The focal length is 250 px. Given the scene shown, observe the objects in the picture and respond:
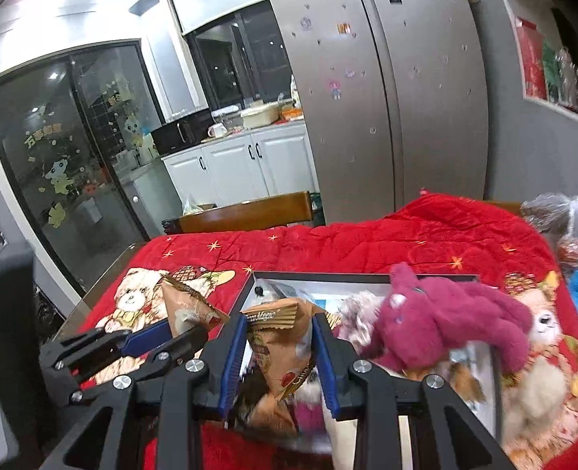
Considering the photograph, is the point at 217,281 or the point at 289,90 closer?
the point at 217,281

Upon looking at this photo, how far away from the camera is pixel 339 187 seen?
4.066 ft

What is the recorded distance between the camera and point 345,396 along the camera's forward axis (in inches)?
2.51

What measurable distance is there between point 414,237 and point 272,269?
25.0cm

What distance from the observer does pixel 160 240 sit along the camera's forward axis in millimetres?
592

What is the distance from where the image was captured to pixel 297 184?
175.9 centimetres

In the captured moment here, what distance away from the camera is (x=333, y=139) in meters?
1.092

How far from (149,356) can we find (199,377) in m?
0.085

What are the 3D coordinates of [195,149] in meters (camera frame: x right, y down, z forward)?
(-0.724, -0.685, 1.756)

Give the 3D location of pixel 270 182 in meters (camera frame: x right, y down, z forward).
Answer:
(-0.134, -0.389, 1.793)

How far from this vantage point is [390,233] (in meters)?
0.406

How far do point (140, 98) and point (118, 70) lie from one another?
39.6 centimetres

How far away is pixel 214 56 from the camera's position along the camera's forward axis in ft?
5.580

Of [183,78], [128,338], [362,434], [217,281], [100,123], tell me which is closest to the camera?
[362,434]

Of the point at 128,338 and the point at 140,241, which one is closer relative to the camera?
the point at 128,338

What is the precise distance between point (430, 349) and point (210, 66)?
95.20 inches

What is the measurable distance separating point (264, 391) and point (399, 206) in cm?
121.0

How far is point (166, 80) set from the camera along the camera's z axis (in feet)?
5.816

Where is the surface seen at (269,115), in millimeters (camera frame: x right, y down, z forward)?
(-128, -858, 1617)

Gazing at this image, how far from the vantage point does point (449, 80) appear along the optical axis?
0.740 m

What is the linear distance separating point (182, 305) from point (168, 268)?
356 millimetres

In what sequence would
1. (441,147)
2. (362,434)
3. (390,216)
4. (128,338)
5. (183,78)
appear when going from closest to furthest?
(362,434), (128,338), (390,216), (441,147), (183,78)
